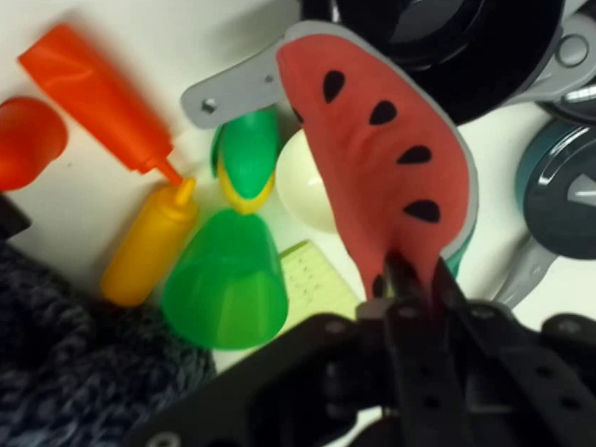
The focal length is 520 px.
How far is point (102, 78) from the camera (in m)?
0.297
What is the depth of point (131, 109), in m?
0.311
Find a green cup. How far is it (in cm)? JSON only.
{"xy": [228, 281], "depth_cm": 38.1}
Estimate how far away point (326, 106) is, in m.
0.191
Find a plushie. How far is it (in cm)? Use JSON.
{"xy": [391, 139], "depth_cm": 18.2}
